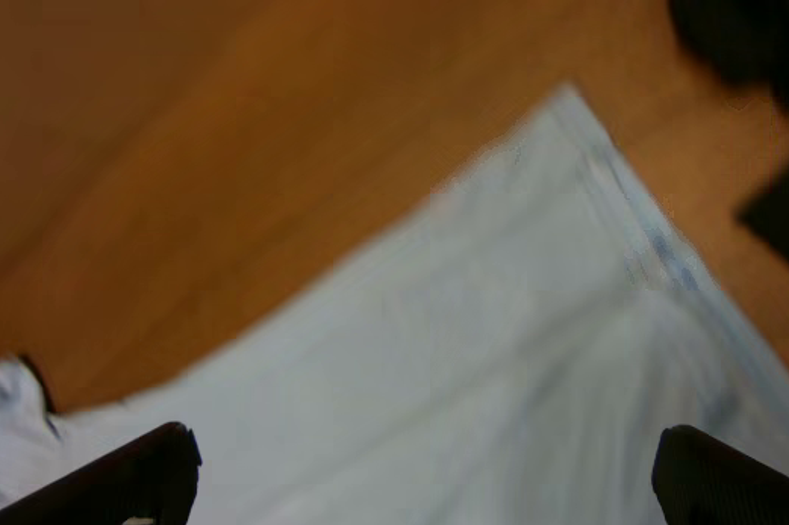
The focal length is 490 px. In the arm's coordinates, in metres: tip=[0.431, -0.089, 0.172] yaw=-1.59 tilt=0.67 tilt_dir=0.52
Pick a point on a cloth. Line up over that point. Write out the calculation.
Cloth: at (438, 409)
Where the gripper would land: (553, 381)
Error right in the picture ≈ -0.065 m
Error up in the picture ≈ -0.017 m
Picture right, in the arm's axes = (cos(yaw), sin(yaw)) = (cos(-1.59), sin(-1.59)) = (-0.019, -1.000)
Picture up, in the arm's axes = (-sin(yaw), cos(yaw)) = (1.000, -0.019)
Move = error right × picture right + error up × picture up = -0.065 × (-0.019, -1.000) + (-0.017) × (1.000, -0.019) = (-0.016, 0.065) m
Goal = tip + move = (0.431, -0.089) + (-0.016, 0.065) = (0.415, -0.024) m
Length of the move = √((-0.016)² + 0.065²) = 0.067 m
Lined up before moving (within 0.02 m)? 0.067 ≥ 0.02, so no
